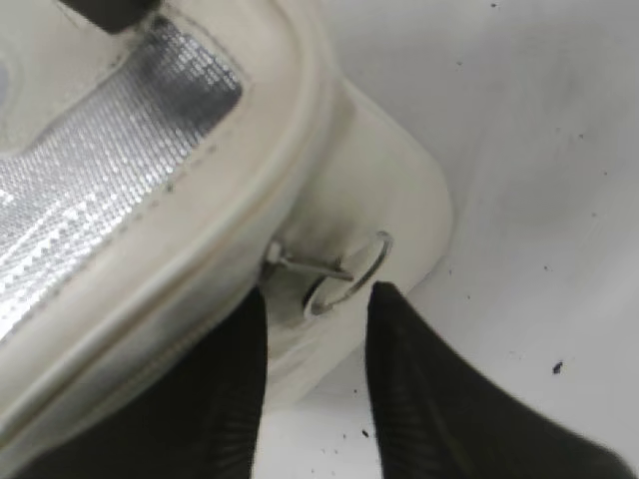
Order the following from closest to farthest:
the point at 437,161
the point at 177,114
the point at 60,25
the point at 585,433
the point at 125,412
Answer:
the point at 125,412 → the point at 177,114 → the point at 60,25 → the point at 585,433 → the point at 437,161

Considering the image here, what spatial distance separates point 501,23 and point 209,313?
166mm

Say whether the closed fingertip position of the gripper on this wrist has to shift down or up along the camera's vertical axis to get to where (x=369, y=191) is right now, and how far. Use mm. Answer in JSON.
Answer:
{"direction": "up", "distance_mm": 33}

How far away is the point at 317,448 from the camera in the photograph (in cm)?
19.7

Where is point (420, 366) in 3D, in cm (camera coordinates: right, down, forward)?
(1.6, 2.4, 8.1)

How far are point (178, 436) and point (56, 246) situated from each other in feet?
0.160

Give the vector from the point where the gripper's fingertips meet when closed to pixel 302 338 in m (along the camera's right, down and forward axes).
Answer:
(-0.005, 0.011, 0.030)

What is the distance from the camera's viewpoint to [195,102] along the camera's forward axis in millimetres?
92

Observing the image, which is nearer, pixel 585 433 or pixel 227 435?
pixel 227 435

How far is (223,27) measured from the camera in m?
0.094

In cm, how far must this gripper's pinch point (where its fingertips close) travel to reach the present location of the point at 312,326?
2.9

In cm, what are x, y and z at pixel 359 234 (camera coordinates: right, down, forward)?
(1.0, 0.3, 13.1)

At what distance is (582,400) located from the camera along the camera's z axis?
16.0 centimetres

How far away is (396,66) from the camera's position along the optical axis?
0.214 metres

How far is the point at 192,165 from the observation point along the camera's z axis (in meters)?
0.085

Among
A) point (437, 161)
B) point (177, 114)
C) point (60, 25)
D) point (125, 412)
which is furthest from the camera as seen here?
point (437, 161)

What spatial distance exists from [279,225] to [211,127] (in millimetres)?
21

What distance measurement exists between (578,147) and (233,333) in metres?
0.142

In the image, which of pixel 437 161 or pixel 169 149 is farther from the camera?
pixel 437 161

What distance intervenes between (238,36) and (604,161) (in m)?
0.137

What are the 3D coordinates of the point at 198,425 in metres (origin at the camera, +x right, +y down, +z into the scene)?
(-0.017, 0.027, 0.066)

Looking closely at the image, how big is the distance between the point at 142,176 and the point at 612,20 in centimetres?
17.3

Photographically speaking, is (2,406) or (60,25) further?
(60,25)

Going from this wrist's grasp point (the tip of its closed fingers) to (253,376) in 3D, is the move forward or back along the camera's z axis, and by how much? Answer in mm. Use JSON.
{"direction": "back", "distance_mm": 23}

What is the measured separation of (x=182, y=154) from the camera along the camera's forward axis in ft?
0.289

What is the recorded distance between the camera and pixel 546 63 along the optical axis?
0.599 ft

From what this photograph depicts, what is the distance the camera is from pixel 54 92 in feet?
0.378
